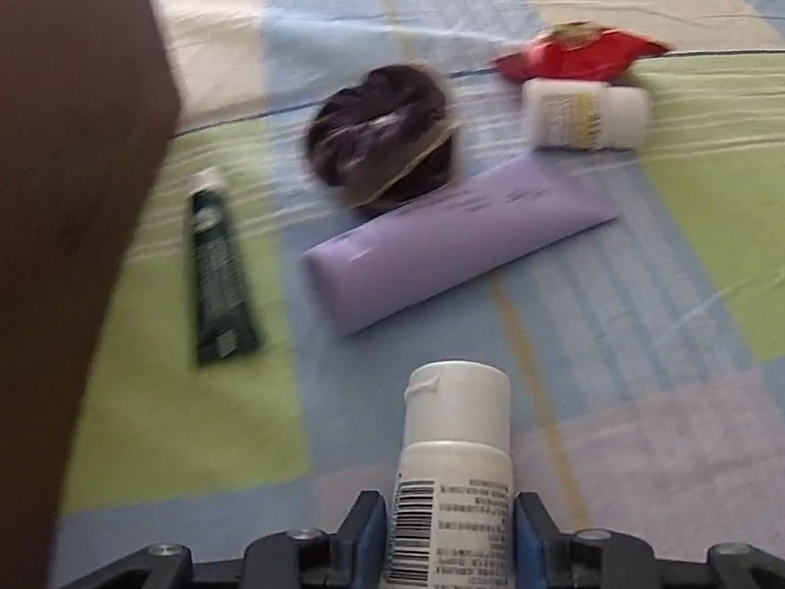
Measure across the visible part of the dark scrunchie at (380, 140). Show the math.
True size ~ 5.3 cm
Edges: (312, 170), (448, 109)
Size in the image = sqrt((448 - 312)**2 + (170 - 109)**2) = 149 px
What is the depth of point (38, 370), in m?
0.163
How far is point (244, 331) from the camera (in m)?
0.202
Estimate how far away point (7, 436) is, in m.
0.145
